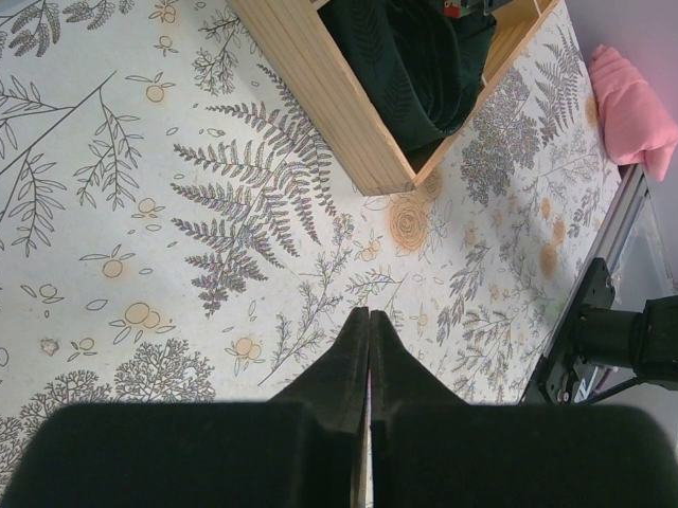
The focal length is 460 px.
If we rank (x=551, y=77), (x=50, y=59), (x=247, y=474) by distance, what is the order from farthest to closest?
(x=551, y=77), (x=50, y=59), (x=247, y=474)

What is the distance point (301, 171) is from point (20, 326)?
0.16 m

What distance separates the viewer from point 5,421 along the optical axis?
7.76 inches

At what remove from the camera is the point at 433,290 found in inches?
14.15

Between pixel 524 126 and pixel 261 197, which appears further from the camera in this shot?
pixel 524 126

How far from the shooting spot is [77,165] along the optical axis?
0.21m

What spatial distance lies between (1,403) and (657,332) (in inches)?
19.71

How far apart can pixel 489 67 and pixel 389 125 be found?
0.484 ft

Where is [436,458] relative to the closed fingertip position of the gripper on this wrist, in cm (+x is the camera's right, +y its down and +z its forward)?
(-0.4, -0.6, -11.8)

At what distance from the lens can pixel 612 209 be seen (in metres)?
0.58

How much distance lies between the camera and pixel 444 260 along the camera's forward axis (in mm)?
368

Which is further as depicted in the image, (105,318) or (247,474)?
(105,318)

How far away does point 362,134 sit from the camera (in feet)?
0.87

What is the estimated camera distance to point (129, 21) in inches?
8.90

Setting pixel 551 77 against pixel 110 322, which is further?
pixel 551 77

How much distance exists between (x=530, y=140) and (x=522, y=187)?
53 mm

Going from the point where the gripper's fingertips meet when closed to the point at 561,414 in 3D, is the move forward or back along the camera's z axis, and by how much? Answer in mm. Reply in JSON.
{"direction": "back", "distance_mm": 117}

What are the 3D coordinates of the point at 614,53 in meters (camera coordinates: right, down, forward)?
(0.344, -0.251, 0.538)

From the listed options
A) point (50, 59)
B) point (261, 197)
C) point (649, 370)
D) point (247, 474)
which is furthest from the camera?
point (649, 370)

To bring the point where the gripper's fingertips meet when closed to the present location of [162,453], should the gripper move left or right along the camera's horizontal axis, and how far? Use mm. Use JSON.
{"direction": "left", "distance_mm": 23}

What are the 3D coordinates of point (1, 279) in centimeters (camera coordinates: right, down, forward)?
(-13.7, 1.1, 19.7)

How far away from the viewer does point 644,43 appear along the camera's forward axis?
0.54 metres

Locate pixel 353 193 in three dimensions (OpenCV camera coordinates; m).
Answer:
(0.010, -0.041, 0.310)

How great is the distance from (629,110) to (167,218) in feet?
1.81

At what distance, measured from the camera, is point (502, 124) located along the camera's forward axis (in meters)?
0.42

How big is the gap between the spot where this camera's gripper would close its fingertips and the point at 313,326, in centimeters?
14.5
